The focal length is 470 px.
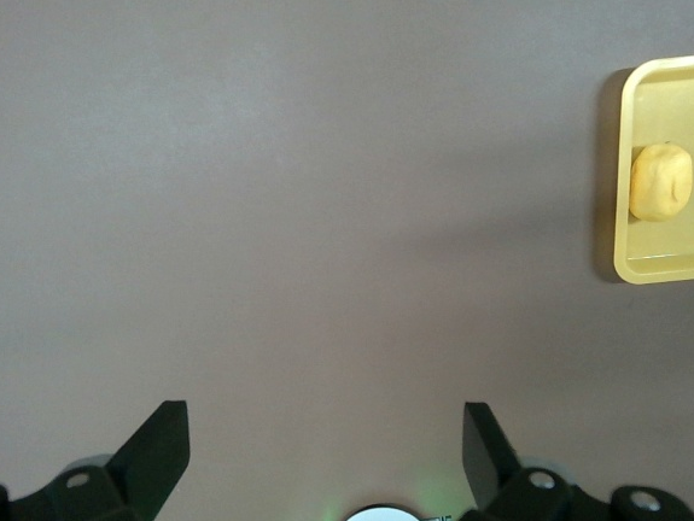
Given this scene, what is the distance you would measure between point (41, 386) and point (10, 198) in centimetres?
26.6

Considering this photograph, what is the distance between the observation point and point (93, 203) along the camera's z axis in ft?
1.925

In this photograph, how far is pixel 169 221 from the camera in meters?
0.591

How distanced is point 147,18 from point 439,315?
0.499 meters

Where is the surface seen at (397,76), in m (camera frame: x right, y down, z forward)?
(0.059, -0.213, 0.536)

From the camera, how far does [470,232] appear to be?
585 mm

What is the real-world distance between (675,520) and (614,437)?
683 mm

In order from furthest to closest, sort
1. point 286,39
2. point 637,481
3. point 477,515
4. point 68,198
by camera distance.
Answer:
point 637,481, point 68,198, point 286,39, point 477,515

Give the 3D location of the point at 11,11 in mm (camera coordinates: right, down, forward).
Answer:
(-378, -281, 528)

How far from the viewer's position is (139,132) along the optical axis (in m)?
0.561

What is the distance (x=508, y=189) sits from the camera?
56.9 centimetres

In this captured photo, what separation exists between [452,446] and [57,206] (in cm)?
62.0

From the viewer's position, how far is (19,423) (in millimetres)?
679

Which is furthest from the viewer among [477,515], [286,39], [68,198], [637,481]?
[637,481]

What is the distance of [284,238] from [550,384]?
0.415 m

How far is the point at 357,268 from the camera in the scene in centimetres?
60.1

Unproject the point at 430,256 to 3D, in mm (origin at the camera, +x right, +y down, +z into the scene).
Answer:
(106, -6, 595)

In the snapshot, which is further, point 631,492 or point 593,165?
point 593,165

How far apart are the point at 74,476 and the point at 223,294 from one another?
52.0cm

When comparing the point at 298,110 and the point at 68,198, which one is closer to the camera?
the point at 298,110

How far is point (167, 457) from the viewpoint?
13.6cm

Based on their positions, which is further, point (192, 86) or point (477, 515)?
point (192, 86)

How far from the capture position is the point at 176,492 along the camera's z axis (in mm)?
705
